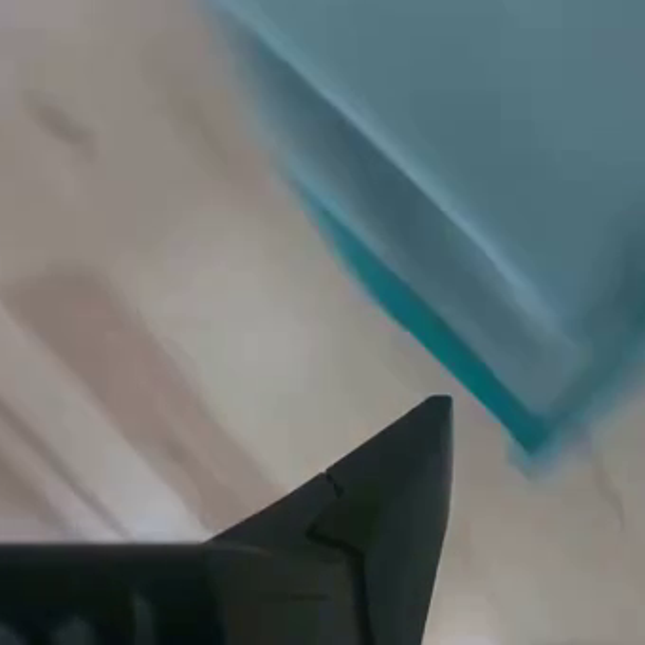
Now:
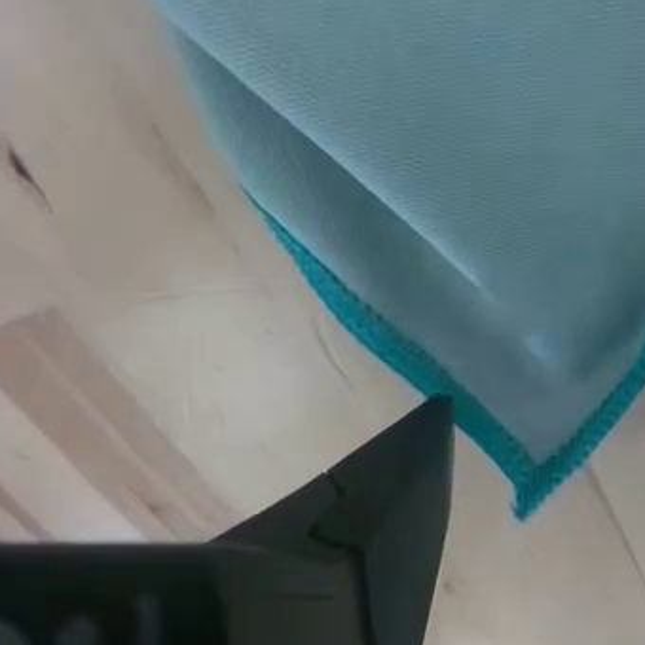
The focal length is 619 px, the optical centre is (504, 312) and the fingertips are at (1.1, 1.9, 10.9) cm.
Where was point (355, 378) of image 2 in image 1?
[377, 338]
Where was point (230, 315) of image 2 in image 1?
[259, 275]
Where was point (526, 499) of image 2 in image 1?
[529, 456]
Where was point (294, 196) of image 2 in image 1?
[328, 166]
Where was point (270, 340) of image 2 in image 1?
[296, 299]
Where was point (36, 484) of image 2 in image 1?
[68, 432]
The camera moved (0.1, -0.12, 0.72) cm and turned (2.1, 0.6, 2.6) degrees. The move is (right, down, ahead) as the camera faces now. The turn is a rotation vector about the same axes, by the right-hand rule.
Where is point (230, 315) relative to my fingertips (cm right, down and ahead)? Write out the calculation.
In image 1: (259, 275)
Lens distortion: small
Corrected for the turn = (259, 275) rotated by (-2.1, -0.6, -2.6) degrees = (251, 309)
Shift in x = 251 − 230 = 21 px
Pixels from centre = 251 − 504 = -253 px
Depth = (focal length × move right − pixels from centre × move ahead) ÷ shift = (619 × 0.1 − (-253) × 0.72) ÷ 21 = (61.9 − (-182.16)) ÷ 21 = 244.06 ÷ 21 = 11.6 cm
Right of the camera = (x − centre x) × depth ÷ focal length = (230 − 504) × 11.6 ÷ 619 = -5.1 cm
Down from the camera = (y − centre y) × depth ÷ focal length = (315 − 312) × 11.6 ÷ 619 = 0.1 cm
Offset = (right, down, depth) − fingertips = (-5.1, 0.1, 11.6) − (1.1, 1.9, 10.9) = (-6.2, -1.8, 0.7) cm
Would the fingertips close on that exact spot? no
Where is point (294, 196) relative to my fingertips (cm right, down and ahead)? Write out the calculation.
In image 1: (328, 166)
Lens distortion: small
Corrected for the turn = (328, 166) rotated by (-2.1, -0.6, -2.6) degrees = (316, 198)
Shift in x = 316 − 294 = 22 px
Pixels from centre = 316 − 504 = -188 px
Depth = (focal length × move right − pixels from centre × move ahead) ÷ shift = (619 × 0.1 − (-188) × 0.72) ÷ 22 = (61.9 − (-135.36)) ÷ 22 = 197.26 ÷ 22 = 9.0 cm
Right of the camera = (x − centre x) × depth ÷ focal length = (294 − 504) × 9.0 ÷ 619 = -3.1 cm
Down from the camera = (y − centre y) × depth ÷ focal length = (196 − 312) × 9.0 ÷ 619 = -1.7 cm
Offset = (right, down, depth) − fingertips = (-3.1, -1.7, 9.0) − (1.1, 1.9, 10.9) = (-4.2, -3.6, -1.9) cm
Would the fingertips close on that exact spot? no
